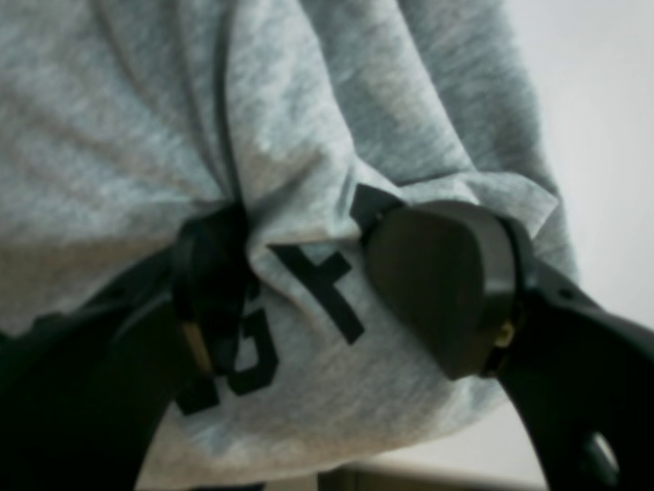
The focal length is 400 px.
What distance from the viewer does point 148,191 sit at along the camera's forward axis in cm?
11.0

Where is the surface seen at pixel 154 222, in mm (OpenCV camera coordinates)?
(-46, -6, 110)

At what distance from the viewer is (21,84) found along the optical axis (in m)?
0.109

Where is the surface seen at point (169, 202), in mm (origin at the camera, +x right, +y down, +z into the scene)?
(-42, -11, 110)

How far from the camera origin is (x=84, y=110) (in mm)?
109

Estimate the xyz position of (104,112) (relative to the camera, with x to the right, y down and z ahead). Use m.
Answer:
(-0.058, -0.035, 0.109)

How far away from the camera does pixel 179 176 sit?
0.109 metres

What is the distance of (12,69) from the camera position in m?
0.110

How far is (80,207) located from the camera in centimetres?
11.0

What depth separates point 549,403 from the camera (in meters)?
0.071

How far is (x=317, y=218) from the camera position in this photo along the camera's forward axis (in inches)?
3.93

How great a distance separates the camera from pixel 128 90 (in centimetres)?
11.0
